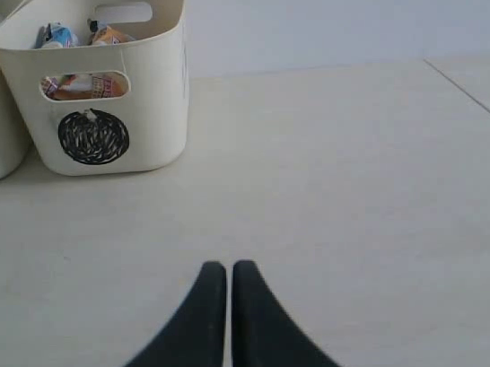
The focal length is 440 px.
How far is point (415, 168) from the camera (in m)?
0.453
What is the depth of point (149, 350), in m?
0.074
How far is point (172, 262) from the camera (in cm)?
36.4
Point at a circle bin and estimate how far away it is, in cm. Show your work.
Location: (133, 131)
Edges: (8, 85), (186, 72)
Size in pixels = √((186 − 8)² + (85 − 72)²) = 178 px
Actual size ≈ 16.6 cm
Depth = focal length × actual size ÷ size in pixels = 440 × 16.6 ÷ 178 = 41.0 cm
